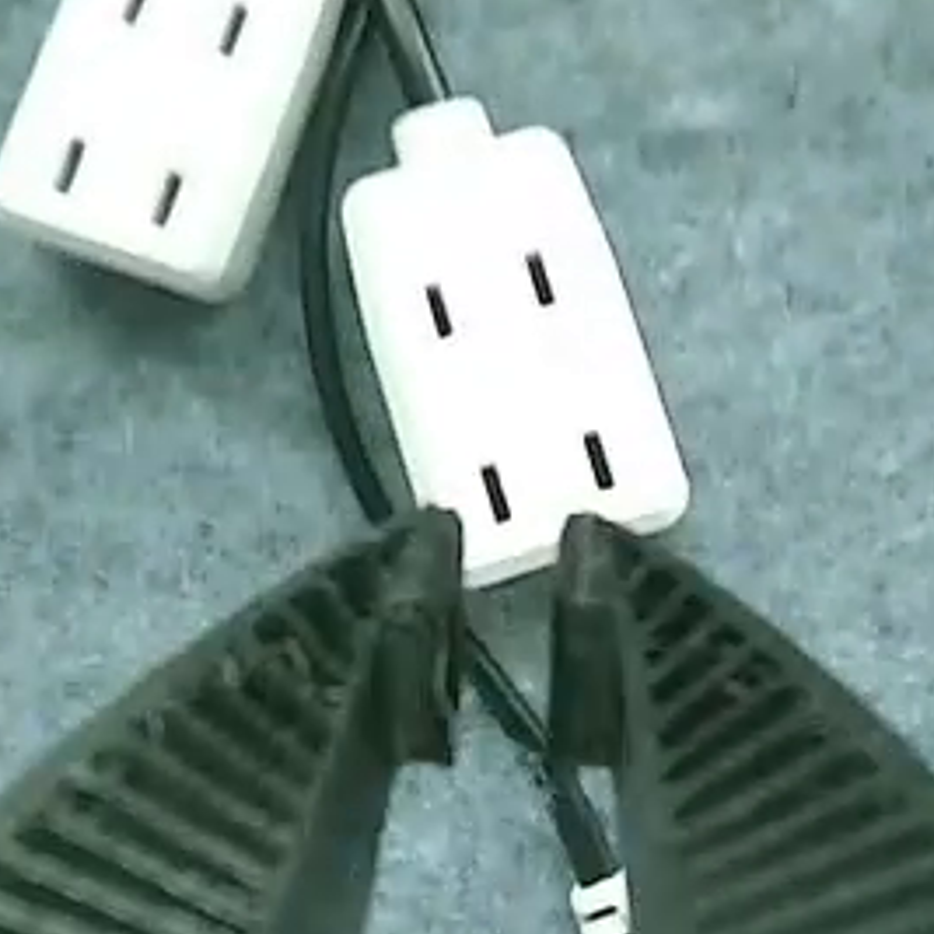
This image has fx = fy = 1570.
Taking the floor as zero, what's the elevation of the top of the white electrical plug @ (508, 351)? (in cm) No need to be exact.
2 centimeters
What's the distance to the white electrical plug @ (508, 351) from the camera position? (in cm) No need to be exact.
18 centimeters
